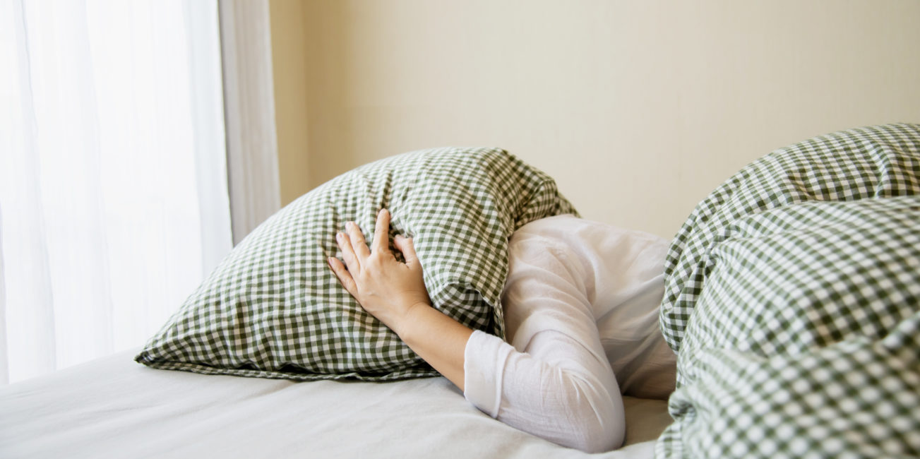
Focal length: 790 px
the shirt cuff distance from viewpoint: 98.4 centimeters.
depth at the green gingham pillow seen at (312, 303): 107.7 centimeters.
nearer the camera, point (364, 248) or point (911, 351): Point (911, 351).
